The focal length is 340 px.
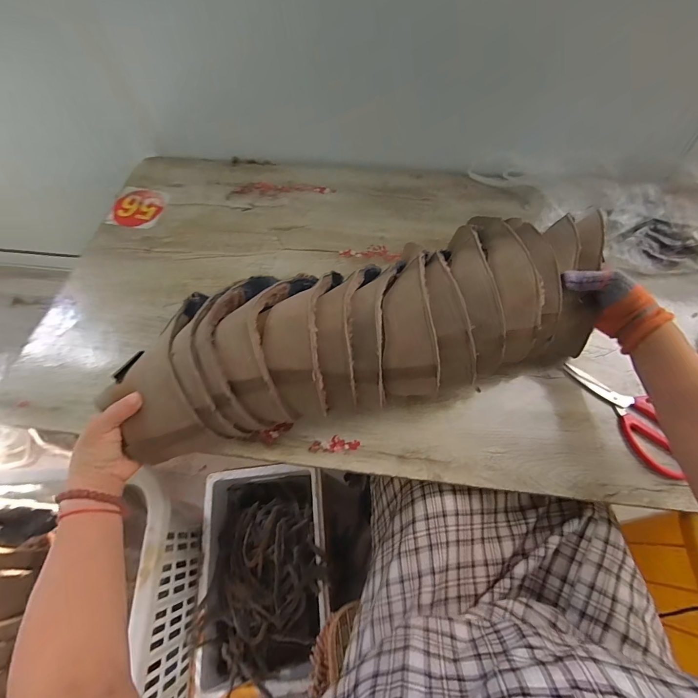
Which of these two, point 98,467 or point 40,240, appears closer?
point 98,467

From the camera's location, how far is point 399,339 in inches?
15.28

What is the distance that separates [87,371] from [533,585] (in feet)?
2.30

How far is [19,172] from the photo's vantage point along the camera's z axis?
1.43 m

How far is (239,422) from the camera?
16.01 inches

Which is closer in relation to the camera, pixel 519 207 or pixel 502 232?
pixel 502 232

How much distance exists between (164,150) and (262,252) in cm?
37.5

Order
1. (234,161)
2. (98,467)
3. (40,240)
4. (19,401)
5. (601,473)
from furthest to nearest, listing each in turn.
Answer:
(40,240) → (234,161) → (19,401) → (601,473) → (98,467)

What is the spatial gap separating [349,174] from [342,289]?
45.7 centimetres

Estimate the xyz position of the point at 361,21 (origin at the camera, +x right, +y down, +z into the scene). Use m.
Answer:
(0.021, -0.565, 0.595)

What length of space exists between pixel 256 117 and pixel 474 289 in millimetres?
638

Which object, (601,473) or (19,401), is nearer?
(601,473)

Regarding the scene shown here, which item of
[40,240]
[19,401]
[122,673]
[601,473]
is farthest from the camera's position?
[40,240]

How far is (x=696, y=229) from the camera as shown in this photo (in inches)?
21.87

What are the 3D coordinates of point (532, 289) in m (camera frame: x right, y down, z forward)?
(0.218, -0.070, 0.409)

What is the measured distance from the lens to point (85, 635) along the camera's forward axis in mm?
288

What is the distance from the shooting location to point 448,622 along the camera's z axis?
32.6 centimetres

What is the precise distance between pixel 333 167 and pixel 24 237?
5.220 ft

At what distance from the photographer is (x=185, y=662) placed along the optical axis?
639 millimetres

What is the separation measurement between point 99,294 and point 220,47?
0.52m

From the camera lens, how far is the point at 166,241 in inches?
25.63

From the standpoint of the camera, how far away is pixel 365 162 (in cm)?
73.6

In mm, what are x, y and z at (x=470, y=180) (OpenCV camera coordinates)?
(250, -345, 707)
